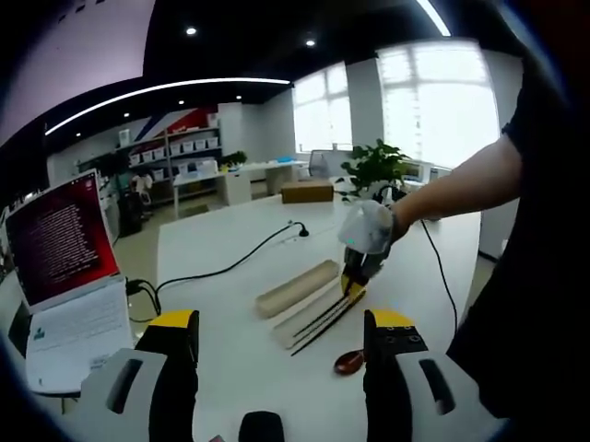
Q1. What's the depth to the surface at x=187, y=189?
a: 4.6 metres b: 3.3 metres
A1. a: 4.6 metres

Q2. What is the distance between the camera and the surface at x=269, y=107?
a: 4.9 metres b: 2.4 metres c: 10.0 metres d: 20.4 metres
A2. a: 4.9 metres

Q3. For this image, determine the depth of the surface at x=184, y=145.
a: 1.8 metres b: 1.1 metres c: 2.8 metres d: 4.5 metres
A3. d: 4.5 metres

